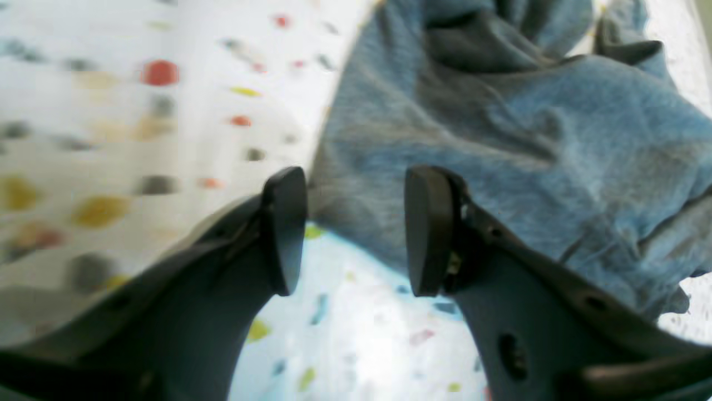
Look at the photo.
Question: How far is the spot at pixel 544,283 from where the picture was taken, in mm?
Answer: 61 millimeters.

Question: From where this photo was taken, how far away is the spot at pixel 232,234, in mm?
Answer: Close to 79 millimeters.

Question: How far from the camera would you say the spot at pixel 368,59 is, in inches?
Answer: The camera is 6.6 inches from the spot at pixel 368,59.

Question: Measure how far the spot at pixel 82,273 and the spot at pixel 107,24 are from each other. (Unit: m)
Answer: 0.096 meters

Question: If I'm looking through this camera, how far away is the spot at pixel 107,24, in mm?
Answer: The spot at pixel 107,24 sits about 117 millimeters away.

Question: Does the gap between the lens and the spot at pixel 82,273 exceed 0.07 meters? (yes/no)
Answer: yes

